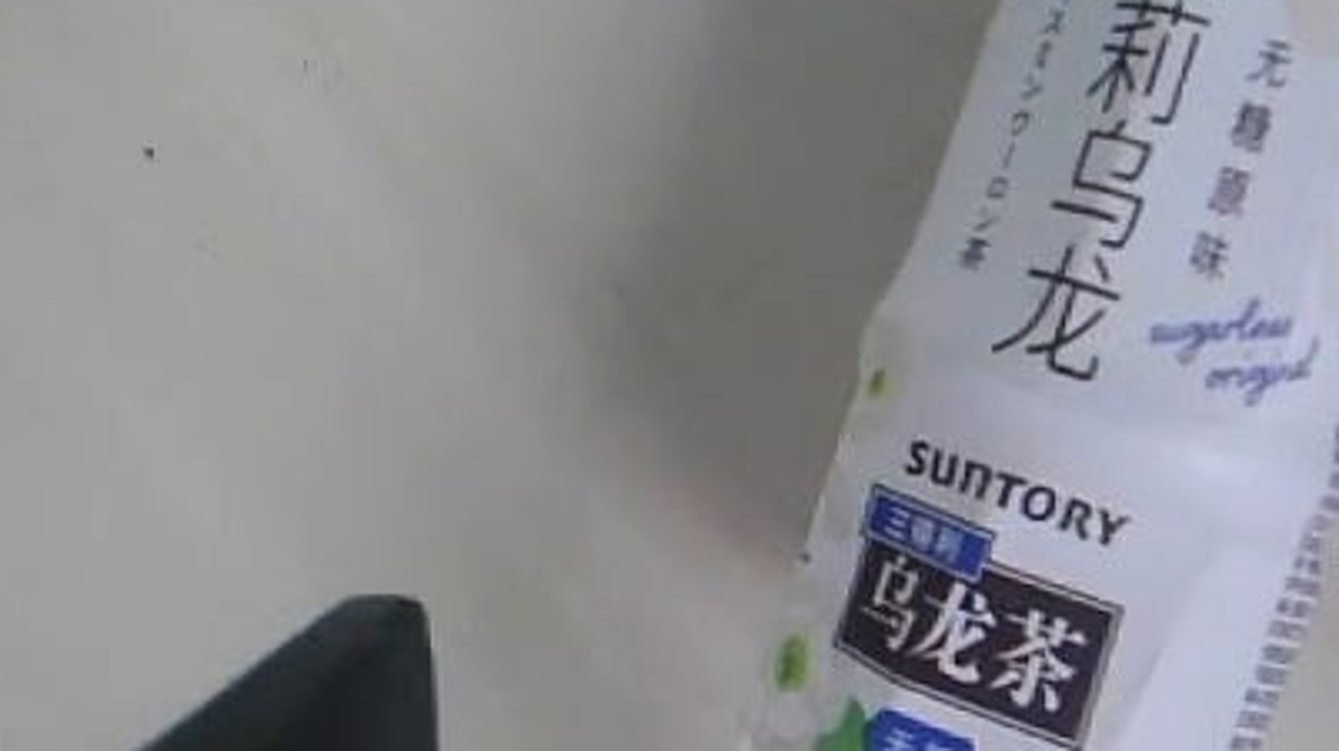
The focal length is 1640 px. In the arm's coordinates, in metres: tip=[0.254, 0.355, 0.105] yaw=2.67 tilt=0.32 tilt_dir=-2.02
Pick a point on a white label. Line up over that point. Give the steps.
White label: pixel (1130, 395)
Where the gripper would land: (894, 526)
Error right in the picture ≈ 0.024 m
Error up in the picture ≈ 0.016 m
Picture right, in the arm's axes = (cos(yaw), sin(yaw)) = (cos(2.67), sin(2.67)) = (-0.891, 0.454)
Picture up, in the arm's axes = (-sin(yaw), cos(yaw)) = (-0.454, -0.891)
Move = error right × picture right + error up × picture up = 0.024 × (-0.891, 0.454) + 0.016 × (-0.454, -0.891) = (-0.029, -0.003) m
New position = tip + move = (0.254, 0.355) + (-0.029, -0.003) = (0.225, 0.352) m
Distance to move = √((-0.029)² + (-0.003)²) = 0.029 m
Lined up before the move (within 0.02 m)? 0.029 ≥ 0.02, so no
